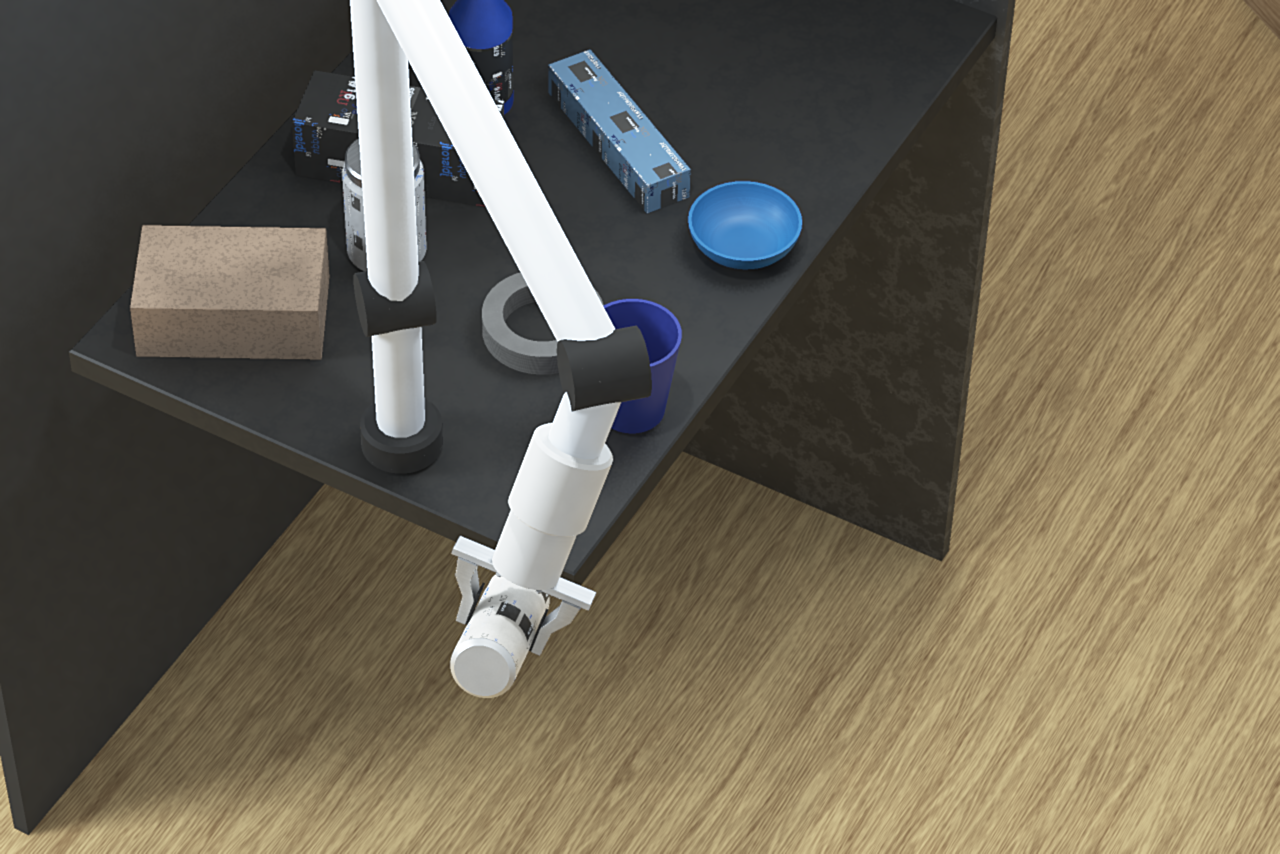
Grasp planning: width of the bowl at x=745, y=224? Report lengths in metres. No need to be exact. Answer: Around 0.1 meters
Does the can at x=497, y=638 measure wider than 0.04 meters across? Answer: Yes
ok so the can at x=497, y=638 and the box at x=619, y=131, which one is further away from the camera in this shot Answer: The box
Estimate the camera's range to the bowl at x=745, y=224. Report lengths in metres. No need to be exact. Answer: Around 3.5 meters
Could you tell me whether the box at x=619, y=131 would fit into a gap 0.1 meters wide? Answer: Yes
